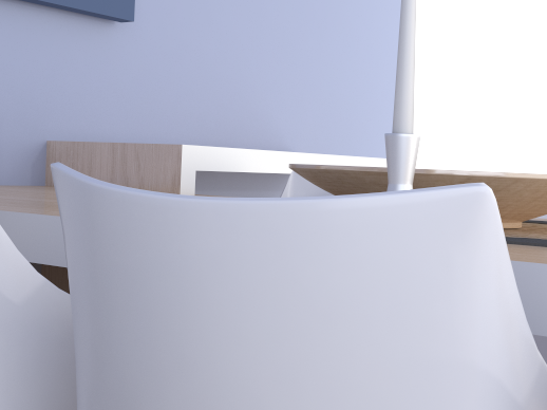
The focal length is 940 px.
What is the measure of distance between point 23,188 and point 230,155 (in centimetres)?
54

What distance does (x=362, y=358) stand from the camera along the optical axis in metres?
0.71

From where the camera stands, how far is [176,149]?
2.24 m

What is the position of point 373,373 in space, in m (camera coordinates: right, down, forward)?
(0.07, 0.13, 0.71)

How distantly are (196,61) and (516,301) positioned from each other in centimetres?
239

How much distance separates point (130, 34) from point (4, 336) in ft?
5.95

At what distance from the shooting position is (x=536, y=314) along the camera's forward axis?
903mm

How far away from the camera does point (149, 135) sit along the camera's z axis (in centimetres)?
284

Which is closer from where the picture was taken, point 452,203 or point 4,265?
point 452,203

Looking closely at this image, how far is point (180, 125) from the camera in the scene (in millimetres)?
2962

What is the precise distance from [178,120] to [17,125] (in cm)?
68

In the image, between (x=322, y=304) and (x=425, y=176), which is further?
(x=425, y=176)

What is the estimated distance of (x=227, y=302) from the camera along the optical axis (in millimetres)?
739

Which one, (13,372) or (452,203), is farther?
(13,372)

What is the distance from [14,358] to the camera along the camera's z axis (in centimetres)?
106

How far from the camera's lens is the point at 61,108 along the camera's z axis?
98.9 inches

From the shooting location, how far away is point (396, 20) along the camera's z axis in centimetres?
426

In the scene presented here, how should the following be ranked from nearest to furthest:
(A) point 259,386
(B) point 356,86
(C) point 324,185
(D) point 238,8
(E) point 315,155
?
(A) point 259,386, (C) point 324,185, (E) point 315,155, (D) point 238,8, (B) point 356,86

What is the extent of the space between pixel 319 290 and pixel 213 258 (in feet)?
0.29

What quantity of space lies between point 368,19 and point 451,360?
3.45 m

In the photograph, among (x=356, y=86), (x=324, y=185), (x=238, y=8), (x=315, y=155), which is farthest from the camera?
(x=356, y=86)

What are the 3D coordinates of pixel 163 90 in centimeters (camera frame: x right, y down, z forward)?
(-34, -36, 288)

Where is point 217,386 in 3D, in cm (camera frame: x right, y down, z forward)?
(-5, 15, 76)
